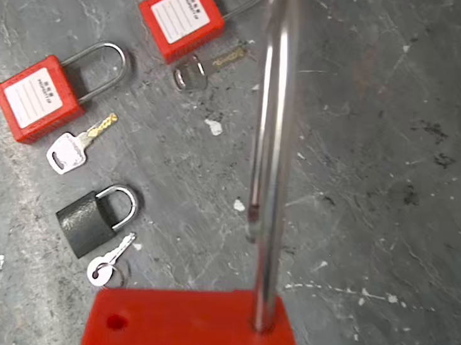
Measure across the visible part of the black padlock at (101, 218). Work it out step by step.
True size: about 3.1 cm
Opposite edges: (88, 194), (112, 238)
Size in pixels = sqrt((112 - 88)^2 + (238 - 194)^2) = 50 px
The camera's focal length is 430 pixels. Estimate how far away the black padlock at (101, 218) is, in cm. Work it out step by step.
Distance from the camera = focal length * true size / size in pixels = 430 * 3.1 / 50 = 26.7 cm
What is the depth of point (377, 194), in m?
0.283
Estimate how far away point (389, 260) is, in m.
0.278
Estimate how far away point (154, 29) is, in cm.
27.8
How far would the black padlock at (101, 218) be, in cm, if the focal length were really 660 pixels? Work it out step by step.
Distance from the camera = focal length * true size / size in pixels = 660 * 3.1 / 50 = 40.9 cm
